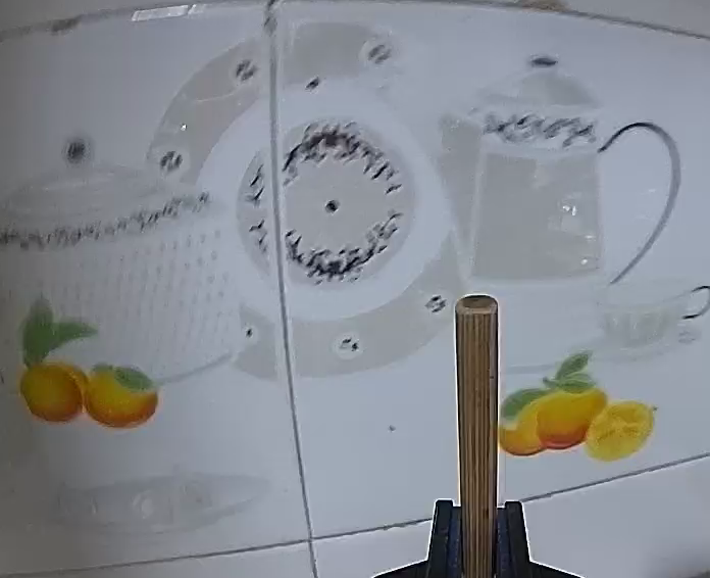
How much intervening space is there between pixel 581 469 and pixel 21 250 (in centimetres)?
30.2

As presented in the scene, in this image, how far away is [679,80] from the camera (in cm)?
27.0

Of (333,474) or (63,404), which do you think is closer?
(63,404)

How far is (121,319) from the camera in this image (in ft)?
0.834

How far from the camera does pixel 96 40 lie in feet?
0.734

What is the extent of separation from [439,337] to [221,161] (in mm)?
124

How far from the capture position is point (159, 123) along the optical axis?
238 millimetres

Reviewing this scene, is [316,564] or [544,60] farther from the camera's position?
[316,564]

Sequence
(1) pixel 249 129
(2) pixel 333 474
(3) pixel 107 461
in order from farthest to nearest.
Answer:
(2) pixel 333 474
(3) pixel 107 461
(1) pixel 249 129

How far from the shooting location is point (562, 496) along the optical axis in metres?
0.323

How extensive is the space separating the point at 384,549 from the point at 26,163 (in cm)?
25.3

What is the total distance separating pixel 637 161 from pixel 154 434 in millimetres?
259

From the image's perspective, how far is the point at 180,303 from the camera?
0.258 m

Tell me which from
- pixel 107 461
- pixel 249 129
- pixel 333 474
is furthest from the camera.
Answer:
pixel 333 474

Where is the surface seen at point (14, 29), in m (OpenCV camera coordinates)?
(-0.143, -0.107, 0.215)

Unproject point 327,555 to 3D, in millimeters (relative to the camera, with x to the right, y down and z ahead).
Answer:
(-18, 135, 304)

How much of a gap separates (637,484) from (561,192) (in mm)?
185

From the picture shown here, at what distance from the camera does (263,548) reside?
0.296m

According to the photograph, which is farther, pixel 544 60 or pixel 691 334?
pixel 691 334

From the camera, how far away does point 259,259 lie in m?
0.259

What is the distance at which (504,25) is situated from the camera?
0.251m

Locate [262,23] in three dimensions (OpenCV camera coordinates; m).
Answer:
(-0.040, -0.106, 0.235)

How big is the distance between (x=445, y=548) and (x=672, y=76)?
0.875 feet
